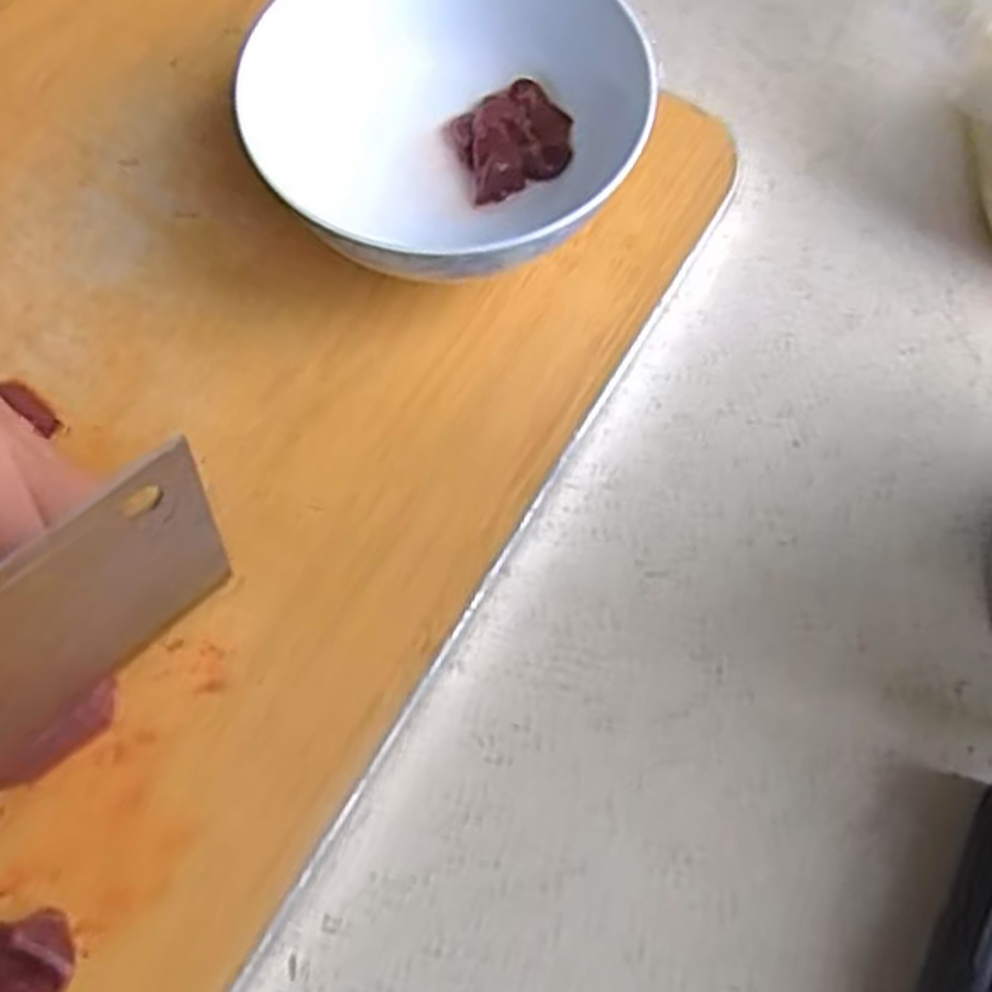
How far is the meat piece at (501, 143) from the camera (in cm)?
37.6
